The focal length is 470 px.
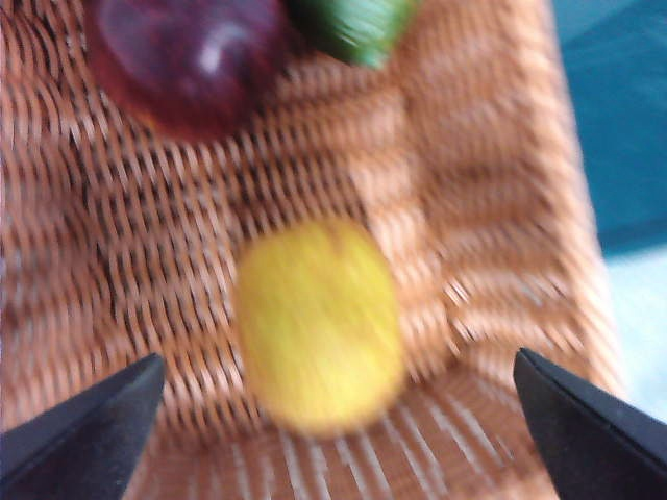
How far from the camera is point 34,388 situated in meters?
0.15

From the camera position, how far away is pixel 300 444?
18.2 centimetres

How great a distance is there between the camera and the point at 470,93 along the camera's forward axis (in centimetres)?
16.2

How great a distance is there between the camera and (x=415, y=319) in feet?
0.66

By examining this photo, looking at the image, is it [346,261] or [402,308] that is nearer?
[346,261]

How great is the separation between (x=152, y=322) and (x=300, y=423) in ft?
0.24

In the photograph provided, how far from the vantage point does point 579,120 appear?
21.5 centimetres

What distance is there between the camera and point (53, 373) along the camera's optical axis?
0.513ft

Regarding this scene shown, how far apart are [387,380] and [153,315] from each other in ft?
0.31

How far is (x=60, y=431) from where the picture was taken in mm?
85

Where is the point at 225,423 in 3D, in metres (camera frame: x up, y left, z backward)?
(-0.069, 0.046, -0.190)

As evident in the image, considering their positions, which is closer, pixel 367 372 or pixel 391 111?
pixel 367 372

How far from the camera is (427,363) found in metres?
0.20

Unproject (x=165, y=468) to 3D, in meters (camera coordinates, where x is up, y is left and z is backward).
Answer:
(-0.082, 0.066, -0.179)

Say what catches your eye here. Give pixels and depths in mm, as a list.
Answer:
- golden oval fruit (318, 324): 144 mm

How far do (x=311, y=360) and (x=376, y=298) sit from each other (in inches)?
1.11

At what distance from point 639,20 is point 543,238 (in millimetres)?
142

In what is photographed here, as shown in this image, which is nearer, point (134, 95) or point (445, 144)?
point (134, 95)
